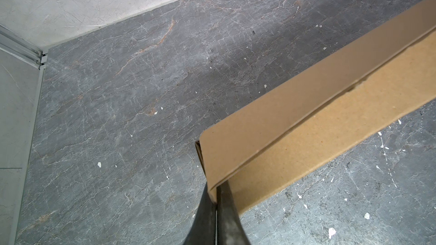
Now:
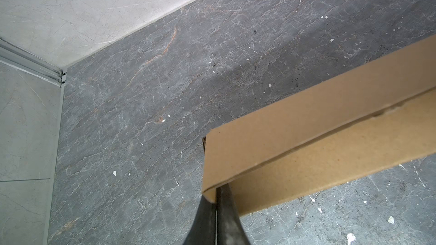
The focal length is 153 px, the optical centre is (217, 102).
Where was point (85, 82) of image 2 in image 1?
[69, 65]
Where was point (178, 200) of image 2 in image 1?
[167, 194]
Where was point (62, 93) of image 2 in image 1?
[40, 75]
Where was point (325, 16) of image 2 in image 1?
[320, 26]
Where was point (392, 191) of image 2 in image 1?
[369, 190]
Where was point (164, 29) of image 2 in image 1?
[161, 19]
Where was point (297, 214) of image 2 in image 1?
[284, 210]
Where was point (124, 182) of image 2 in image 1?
[109, 174]
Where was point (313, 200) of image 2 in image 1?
[300, 197]
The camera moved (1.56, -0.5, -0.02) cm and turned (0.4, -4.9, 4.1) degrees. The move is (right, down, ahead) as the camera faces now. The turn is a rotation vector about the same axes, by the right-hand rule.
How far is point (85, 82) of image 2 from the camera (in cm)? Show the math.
In image 1: (69, 65)
Lens distortion: small
Corrected for the turn = (69, 65) rotated by (-0.4, 4.9, -4.1) degrees = (91, 78)
Shift in x = 91 - 85 = 6 px, too small to triangulate
Estimated depth ≈ 38.9 cm
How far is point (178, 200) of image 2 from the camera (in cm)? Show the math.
In image 1: (167, 194)
Lens distortion: small, but non-square pixels can throw off triangulation
Estimated depth ≈ 24.6 cm
